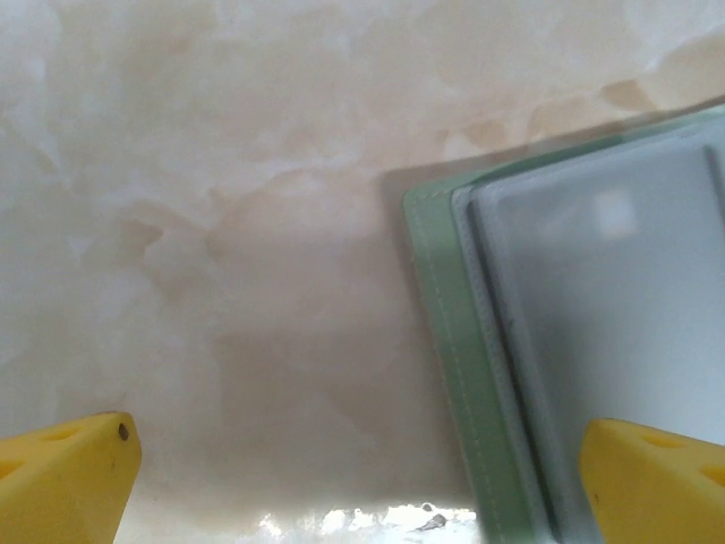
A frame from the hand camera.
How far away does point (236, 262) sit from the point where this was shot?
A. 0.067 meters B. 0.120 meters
B. 0.120 meters
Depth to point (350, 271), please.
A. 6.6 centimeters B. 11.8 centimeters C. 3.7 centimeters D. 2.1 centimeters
B. 11.8 centimeters
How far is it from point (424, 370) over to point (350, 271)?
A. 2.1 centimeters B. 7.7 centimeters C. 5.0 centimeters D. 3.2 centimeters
D. 3.2 centimeters
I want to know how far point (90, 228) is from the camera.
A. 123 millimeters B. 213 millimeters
A. 123 millimeters
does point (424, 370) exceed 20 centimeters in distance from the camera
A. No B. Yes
A. No
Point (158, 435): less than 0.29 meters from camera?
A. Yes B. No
A. Yes
